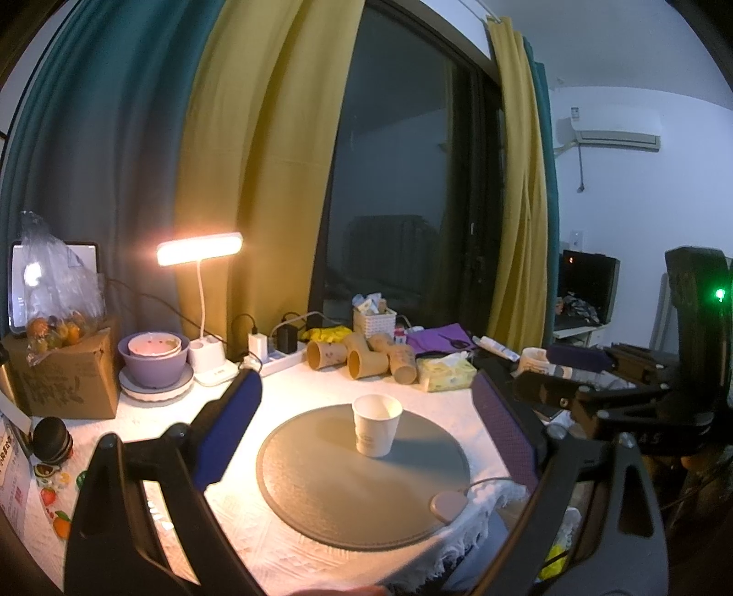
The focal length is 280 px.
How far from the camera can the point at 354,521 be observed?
0.257 metres

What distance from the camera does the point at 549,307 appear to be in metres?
1.179

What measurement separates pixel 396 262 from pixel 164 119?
3.243 feet

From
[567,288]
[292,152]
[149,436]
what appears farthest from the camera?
[567,288]

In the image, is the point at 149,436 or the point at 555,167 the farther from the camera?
the point at 555,167

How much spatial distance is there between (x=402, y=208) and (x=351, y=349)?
70.1 centimetres

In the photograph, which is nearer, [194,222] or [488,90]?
[194,222]

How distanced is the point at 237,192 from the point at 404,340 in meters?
0.597

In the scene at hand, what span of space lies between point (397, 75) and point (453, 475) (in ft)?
4.674

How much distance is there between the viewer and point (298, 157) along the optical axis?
23.43 inches

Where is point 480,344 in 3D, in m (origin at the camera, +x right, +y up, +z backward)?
(0.333, -0.133, -0.749)

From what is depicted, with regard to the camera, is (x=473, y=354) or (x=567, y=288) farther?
(x=567, y=288)

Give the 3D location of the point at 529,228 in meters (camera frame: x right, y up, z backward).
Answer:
(0.815, 0.344, -1.186)

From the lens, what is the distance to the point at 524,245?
3.894ft

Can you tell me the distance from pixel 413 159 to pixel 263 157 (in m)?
0.791

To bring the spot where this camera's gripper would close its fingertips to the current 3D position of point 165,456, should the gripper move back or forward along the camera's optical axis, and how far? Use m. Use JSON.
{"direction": "back", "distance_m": 0.071}

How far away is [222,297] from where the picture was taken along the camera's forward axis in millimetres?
580

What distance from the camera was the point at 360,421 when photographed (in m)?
0.364

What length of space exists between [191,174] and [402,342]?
2.297 ft

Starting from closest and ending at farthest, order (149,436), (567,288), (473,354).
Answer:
(149,436) < (473,354) < (567,288)

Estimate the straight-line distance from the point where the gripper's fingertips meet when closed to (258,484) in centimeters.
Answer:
30.3

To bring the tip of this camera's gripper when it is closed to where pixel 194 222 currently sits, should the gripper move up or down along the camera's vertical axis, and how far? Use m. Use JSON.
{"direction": "up", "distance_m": 0.193}

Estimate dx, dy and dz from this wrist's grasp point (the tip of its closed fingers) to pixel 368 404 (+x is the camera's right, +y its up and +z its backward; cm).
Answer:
(0.7, -13.0, -28.5)

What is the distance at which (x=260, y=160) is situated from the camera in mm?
547

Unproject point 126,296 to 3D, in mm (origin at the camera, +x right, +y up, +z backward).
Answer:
(-527, 3, -457)

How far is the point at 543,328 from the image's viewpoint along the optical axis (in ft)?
3.901

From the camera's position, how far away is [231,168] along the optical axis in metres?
0.498
